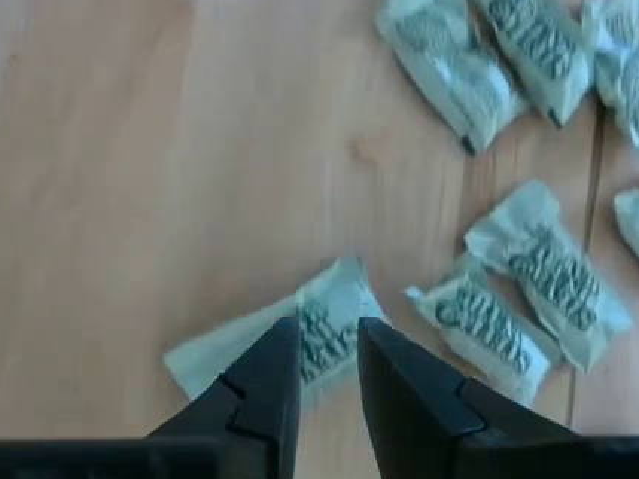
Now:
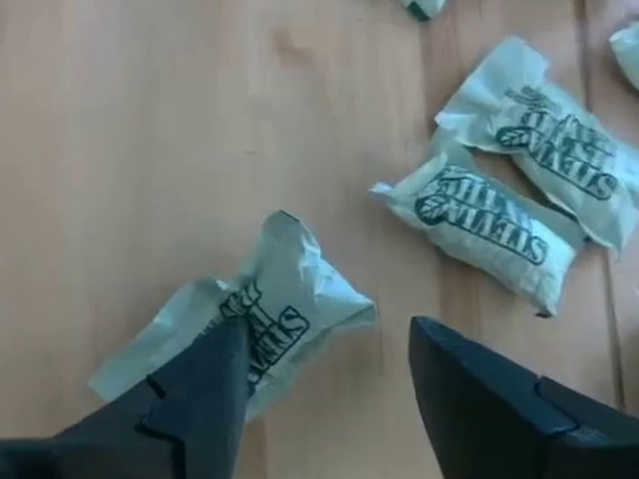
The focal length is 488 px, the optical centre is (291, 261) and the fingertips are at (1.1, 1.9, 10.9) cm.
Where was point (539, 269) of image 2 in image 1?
[521, 378]
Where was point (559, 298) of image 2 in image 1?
[531, 402]
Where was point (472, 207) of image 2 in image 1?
[480, 319]
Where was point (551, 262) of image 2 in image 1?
[531, 373]
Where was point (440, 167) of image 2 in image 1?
[461, 283]
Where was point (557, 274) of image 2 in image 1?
[534, 384]
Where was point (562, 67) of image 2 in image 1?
[571, 213]
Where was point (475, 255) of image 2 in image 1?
[475, 357]
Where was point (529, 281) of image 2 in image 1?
[512, 386]
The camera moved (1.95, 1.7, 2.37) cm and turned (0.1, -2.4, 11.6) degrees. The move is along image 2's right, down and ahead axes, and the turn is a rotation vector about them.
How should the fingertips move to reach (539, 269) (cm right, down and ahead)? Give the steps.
Same point in image 1: (521, 378)
Lens distortion: small
Corrected for the turn = (521, 378) rotated by (-0.1, 2.4, -11.6) degrees = (566, 330)
Disparity in y = 330 - 269 = 61 px
Pixels from centre = 330 - 261 = 69 px
Depth = (focal length * move down - pixels from centre * move ahead) / disparity = (488 * 1.7 - 69 * 2.37) / 61 = (829.6 - 163.53) / 61 = 666.07 / 61 = 10.9 cm
Right of the camera = (x - centre x) * depth / focal length = (539 - 291) * 10.9 / 488 = 5.5 cm
Down from the camera = (y - centre y) * depth / focal length = (269 - 261) * 10.9 / 488 = 0.2 cm
From the fingertips = (right, down, depth) - fingertips = (5.5, 0.2, 10.9) - (1.1, 1.9, 10.9) = (4.4, -1.7, 0.0) cm
Between the fingers? maybe
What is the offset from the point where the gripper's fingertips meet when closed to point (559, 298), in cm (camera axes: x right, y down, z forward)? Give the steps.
Same point in image 1: (531, 402)
Lens distortion: small
Corrected for the turn = (531, 402) rotated by (-0.1, 2.4, -11.6) degrees = (581, 352)
Disparity in y = 352 - 298 = 54 px
Pixels from centre = 352 - 261 = 91 px
Depth = (focal length * move down - pixels from centre * move ahead) / disparity = (488 * 1.7 - 91 * 2.37) / 54 = (829.6 - 215.67) / 54 = 613.93 / 54 = 11.4 cm
Right of the camera = (x - centre x) * depth / focal length = (559 - 291) * 11.4 / 488 = 6.3 cm
Down from the camera = (y - centre y) * depth / focal length = (298 - 261) * 11.4 / 488 = 0.9 cm
From the fingertips = (right, down, depth) - fingertips = (6.3, 0.9, 11.4) - (1.1, 1.9, 10.9) = (5.2, -1.0, 0.5) cm
Between the fingers? no
